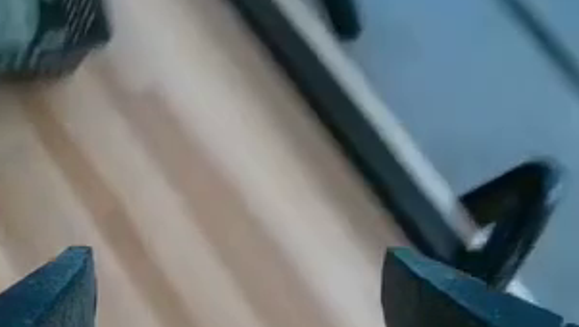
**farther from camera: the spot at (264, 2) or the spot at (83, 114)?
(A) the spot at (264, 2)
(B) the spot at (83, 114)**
(A)

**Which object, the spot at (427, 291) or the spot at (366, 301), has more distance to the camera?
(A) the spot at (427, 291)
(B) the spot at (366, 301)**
(B)

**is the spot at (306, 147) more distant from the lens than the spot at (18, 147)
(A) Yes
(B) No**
(A)

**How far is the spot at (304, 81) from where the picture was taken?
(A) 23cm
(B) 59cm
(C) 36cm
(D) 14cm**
(C)

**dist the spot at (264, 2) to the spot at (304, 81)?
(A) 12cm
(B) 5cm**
(B)

